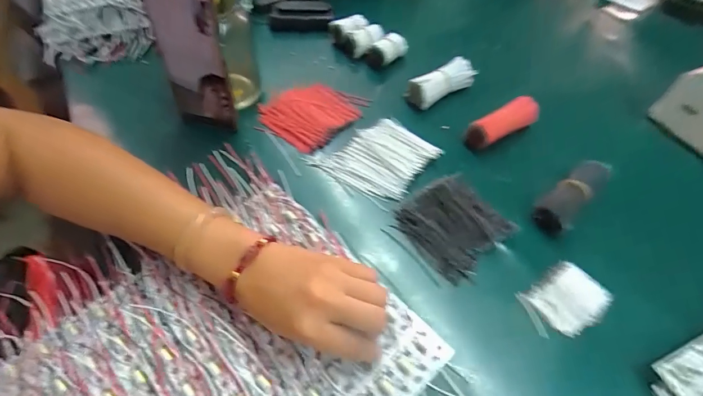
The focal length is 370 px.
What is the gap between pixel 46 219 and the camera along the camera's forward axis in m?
1.123

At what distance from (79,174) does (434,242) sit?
0.314 m

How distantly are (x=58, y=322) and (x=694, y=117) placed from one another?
2.212 feet

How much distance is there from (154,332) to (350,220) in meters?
0.205

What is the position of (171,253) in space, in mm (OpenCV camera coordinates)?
(-150, 47, 305)

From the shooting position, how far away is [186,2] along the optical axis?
34.1cm

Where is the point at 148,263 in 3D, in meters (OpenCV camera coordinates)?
(-0.189, 0.061, 0.340)

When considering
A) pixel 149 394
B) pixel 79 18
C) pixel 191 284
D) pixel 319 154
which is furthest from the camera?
pixel 79 18

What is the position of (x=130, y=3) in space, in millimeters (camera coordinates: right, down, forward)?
(-315, -278, 521)

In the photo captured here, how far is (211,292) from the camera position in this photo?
1.070 feet

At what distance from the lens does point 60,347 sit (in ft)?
0.971

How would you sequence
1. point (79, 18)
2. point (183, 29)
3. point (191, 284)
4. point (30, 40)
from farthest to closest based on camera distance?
point (30, 40) → point (79, 18) → point (183, 29) → point (191, 284)

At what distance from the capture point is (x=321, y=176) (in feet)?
1.360

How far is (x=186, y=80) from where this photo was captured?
40.9cm

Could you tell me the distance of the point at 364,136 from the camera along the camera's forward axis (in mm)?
436

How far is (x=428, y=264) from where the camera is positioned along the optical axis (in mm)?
362

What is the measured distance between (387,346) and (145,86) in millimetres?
582

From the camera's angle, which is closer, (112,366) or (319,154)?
(112,366)

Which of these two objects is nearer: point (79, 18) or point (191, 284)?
point (191, 284)

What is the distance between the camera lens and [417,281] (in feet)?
1.265

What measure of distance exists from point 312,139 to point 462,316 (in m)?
0.260

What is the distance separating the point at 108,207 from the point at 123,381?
13.8 cm

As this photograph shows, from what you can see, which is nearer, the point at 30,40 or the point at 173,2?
the point at 173,2
